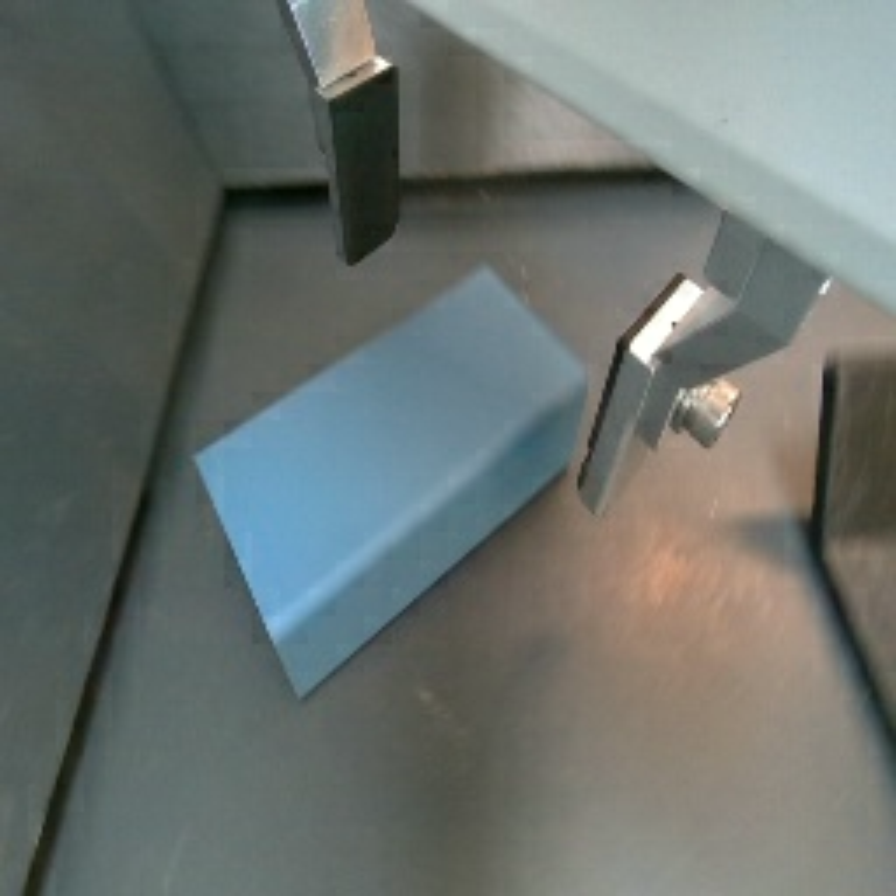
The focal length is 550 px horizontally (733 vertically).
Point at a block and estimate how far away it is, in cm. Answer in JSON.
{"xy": [362, 488], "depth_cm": 13.9}
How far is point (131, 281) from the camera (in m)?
0.189
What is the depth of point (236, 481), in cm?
14.0
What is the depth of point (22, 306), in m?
0.157
